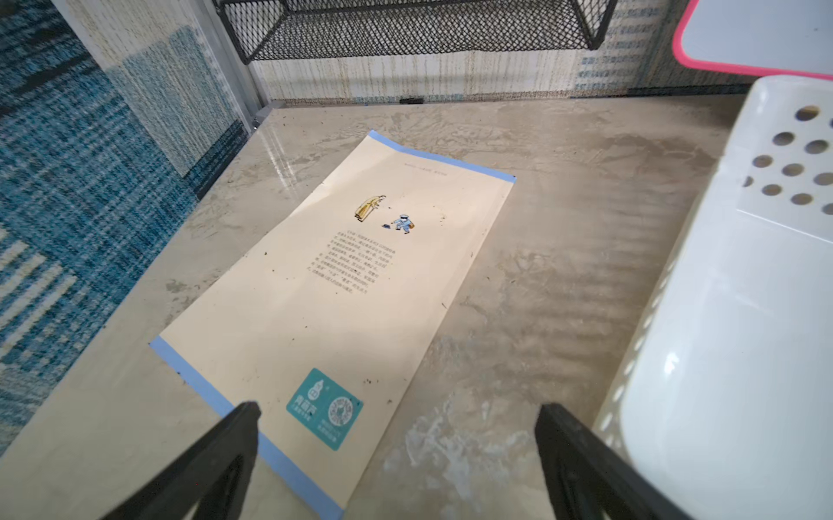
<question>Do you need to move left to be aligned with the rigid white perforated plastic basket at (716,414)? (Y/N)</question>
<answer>N</answer>
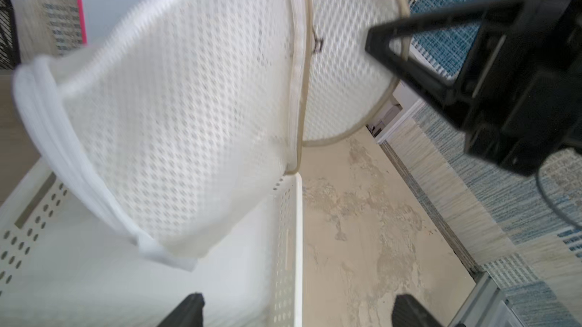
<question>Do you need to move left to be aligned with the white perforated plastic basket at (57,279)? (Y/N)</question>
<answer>Y</answer>
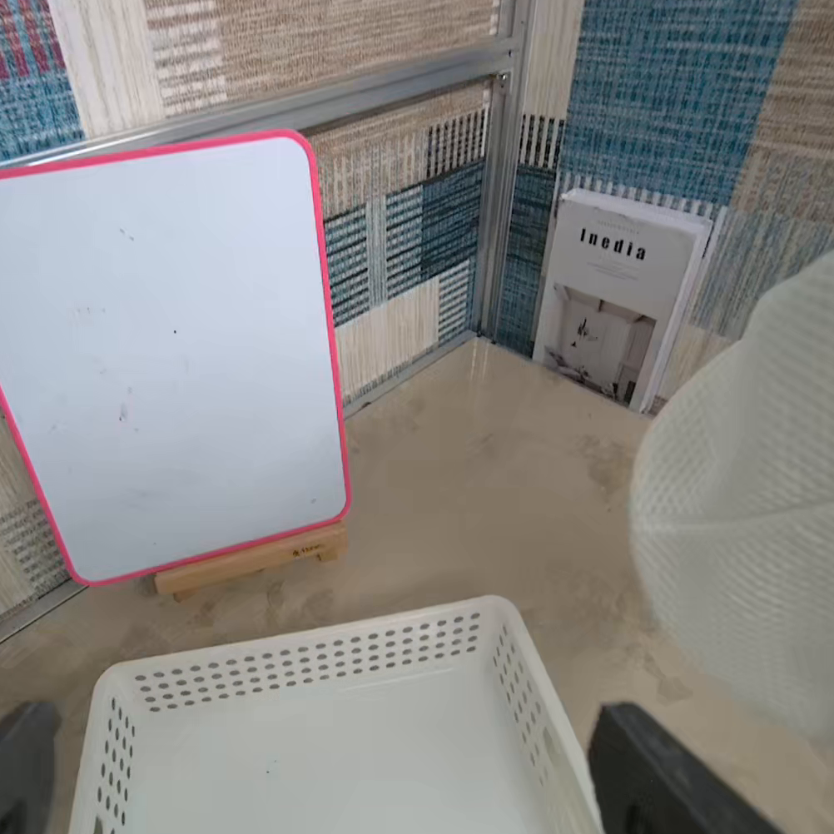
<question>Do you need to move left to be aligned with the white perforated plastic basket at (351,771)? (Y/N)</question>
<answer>N</answer>
